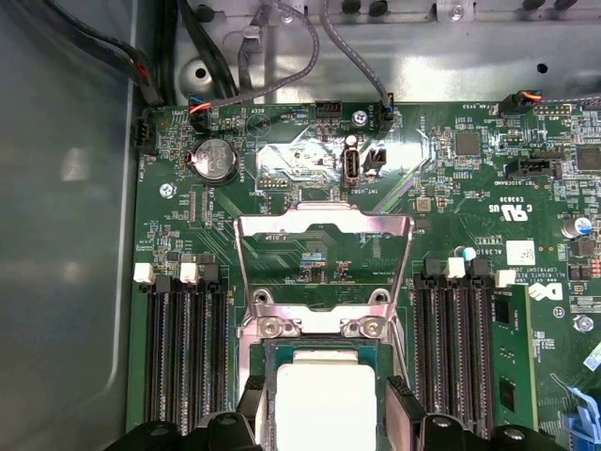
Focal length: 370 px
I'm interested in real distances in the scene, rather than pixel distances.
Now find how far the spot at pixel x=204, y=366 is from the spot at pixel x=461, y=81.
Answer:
~19.6 cm
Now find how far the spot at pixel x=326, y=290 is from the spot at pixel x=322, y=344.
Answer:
~2.4 cm
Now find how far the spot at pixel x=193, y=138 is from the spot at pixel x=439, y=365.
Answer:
~15.9 cm
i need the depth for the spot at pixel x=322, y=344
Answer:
~16.7 cm
